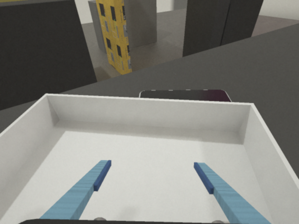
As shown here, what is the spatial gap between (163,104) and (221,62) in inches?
10.16

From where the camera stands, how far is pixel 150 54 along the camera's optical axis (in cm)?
211.3

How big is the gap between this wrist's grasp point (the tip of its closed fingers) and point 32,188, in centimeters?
12.7

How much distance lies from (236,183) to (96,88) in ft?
0.859

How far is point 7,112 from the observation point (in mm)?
256

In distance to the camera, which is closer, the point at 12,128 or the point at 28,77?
the point at 12,128

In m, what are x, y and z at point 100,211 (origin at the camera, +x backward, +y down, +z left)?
(-0.139, 0.086, 0.042)

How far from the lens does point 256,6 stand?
1.950 metres

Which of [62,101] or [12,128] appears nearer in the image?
[12,128]

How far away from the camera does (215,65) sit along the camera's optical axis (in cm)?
35.9

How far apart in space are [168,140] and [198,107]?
0.175 ft

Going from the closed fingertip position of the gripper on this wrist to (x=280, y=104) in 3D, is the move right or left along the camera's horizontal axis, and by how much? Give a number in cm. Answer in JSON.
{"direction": "right", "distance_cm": 19.8}

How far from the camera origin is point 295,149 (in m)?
0.181

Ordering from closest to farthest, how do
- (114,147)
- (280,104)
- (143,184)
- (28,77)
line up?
(143,184)
(114,147)
(280,104)
(28,77)

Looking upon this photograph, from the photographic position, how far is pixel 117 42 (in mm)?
1453

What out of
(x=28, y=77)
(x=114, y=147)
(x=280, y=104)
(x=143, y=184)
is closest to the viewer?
(x=143, y=184)

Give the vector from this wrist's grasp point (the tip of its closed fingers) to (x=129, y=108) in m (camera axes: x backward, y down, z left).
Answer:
(-0.080, -0.043, 0.027)

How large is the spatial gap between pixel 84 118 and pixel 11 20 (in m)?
1.249

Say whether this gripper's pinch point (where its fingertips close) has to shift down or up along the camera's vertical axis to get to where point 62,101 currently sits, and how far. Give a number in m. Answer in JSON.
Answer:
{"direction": "up", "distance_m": 0.053}

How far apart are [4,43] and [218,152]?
1.430m

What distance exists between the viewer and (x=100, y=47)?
7.639ft

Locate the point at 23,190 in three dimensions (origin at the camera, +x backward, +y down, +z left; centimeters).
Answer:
(-15.5, 7.6, 12.2)

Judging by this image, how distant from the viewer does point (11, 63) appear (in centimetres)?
112.1

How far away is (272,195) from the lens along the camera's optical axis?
0.427ft

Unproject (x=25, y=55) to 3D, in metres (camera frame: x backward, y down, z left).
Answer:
(-1.138, -0.399, 0.879)

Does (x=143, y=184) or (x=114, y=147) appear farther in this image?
(x=114, y=147)

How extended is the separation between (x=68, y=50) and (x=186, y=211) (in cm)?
142.4
